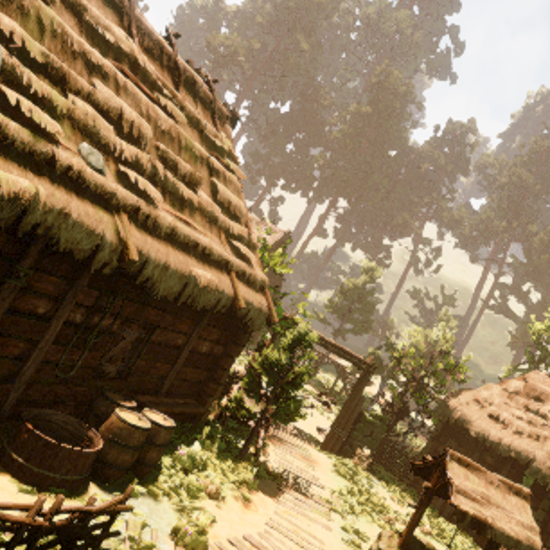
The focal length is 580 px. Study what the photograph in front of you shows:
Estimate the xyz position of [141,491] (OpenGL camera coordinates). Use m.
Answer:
(-2.18, -3.65, -9.89)

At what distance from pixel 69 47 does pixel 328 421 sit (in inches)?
809

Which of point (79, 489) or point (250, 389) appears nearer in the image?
point (79, 489)

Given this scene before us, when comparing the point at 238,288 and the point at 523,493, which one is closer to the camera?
the point at 523,493

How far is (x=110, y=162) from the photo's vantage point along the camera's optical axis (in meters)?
10.2

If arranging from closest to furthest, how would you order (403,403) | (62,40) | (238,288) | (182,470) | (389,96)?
(62,40) → (182,470) → (238,288) → (403,403) → (389,96)

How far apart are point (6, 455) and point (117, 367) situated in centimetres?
317

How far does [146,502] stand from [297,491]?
5579 millimetres

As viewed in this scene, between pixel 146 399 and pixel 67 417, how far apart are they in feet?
7.99

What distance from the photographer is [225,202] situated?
14.5 m

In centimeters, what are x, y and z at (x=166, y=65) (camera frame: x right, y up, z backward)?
(-242, 484, -1398)

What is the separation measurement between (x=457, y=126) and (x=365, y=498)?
60.7m

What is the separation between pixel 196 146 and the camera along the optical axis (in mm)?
13730

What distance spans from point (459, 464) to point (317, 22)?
65.5m

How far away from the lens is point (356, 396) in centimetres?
2045

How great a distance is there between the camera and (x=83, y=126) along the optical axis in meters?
9.71

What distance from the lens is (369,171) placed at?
6001cm

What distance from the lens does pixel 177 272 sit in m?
11.2

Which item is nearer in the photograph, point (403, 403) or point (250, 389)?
point (250, 389)

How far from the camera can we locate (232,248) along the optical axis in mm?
14312

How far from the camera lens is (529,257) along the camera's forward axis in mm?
60138

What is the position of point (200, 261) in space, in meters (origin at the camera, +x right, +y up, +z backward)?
(-1.48, 0.27, -12.30)

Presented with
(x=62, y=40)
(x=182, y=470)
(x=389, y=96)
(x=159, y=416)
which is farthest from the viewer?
(x=389, y=96)
